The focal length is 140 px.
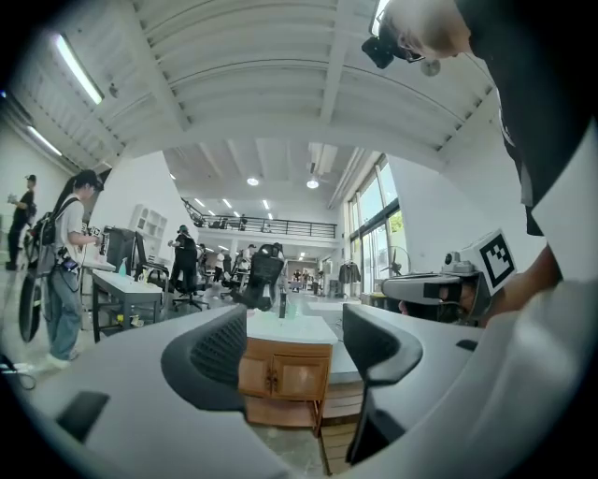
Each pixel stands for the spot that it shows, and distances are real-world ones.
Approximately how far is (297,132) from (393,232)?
3585mm

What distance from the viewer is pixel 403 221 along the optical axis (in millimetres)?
2736

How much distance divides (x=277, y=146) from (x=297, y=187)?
2.73 m

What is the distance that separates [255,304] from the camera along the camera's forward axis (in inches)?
65.59

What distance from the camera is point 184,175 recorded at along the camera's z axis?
20.438ft

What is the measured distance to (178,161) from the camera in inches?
206.11

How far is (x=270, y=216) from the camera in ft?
26.37

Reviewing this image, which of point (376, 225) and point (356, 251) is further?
point (356, 251)

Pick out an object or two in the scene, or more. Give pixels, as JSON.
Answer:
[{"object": "cabinet", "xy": [285, 370]}]

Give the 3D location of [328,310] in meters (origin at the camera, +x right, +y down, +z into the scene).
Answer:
(0.789, 1.905, 3.414)

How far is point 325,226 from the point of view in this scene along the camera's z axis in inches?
299.17

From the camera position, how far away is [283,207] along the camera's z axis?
7.87 metres

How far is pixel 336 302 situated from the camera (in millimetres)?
4595

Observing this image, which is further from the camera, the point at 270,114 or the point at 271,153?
the point at 271,153

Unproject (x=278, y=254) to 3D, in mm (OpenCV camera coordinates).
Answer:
(-270, 234, 1957)

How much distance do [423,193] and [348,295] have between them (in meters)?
5.05

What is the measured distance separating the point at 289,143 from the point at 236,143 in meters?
2.29

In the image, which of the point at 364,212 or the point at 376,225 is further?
the point at 364,212
